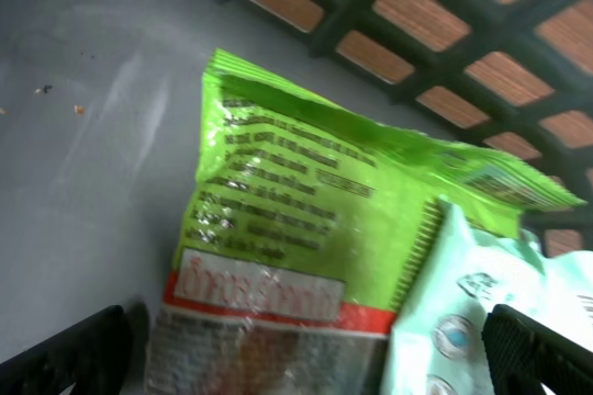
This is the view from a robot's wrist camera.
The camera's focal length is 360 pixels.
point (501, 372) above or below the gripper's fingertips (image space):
below
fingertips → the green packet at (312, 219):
30 millimetres
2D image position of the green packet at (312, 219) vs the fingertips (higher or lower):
higher
